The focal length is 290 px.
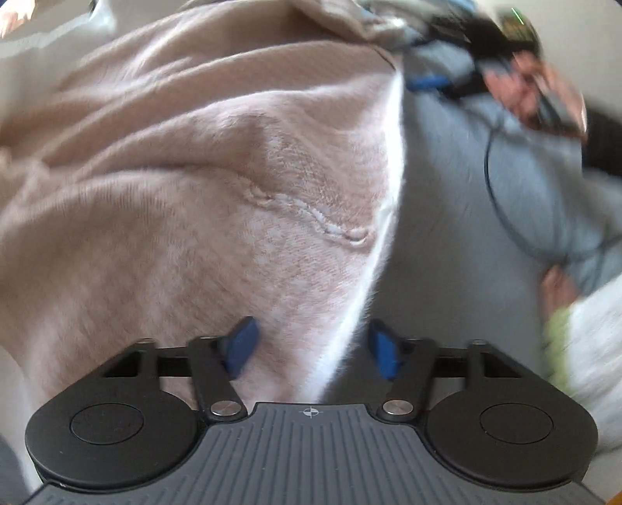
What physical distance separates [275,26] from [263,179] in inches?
9.89

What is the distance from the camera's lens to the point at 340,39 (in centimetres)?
29.2

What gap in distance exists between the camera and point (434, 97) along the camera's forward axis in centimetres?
30.6

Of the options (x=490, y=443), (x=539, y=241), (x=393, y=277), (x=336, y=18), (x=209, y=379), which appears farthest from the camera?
(x=336, y=18)

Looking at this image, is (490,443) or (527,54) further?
(527,54)

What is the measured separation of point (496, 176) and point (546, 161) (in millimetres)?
158

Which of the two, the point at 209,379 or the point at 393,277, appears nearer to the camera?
the point at 209,379

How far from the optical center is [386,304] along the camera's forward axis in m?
0.172

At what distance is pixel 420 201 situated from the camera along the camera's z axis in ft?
0.710

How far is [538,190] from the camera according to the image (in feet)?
0.862

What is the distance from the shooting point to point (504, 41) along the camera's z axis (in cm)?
21.6

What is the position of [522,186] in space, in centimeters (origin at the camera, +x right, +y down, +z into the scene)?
(22.7, -8.0, 25.7)

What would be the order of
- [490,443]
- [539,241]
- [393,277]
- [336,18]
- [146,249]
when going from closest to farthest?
[490,443] < [146,249] < [393,277] < [539,241] < [336,18]

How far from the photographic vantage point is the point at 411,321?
16.9 cm

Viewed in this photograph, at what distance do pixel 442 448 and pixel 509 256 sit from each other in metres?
0.215

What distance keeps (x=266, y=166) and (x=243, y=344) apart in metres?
0.112

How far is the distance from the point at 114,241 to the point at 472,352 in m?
0.188

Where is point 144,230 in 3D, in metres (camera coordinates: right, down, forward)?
(-0.100, -0.016, 0.146)

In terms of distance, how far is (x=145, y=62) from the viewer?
21.9 cm

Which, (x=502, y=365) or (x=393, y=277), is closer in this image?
(x=502, y=365)

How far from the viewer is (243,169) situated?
17.5 cm

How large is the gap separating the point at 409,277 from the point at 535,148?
1.097 feet

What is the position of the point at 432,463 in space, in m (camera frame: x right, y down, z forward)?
(0.023, 0.040, 0.043)
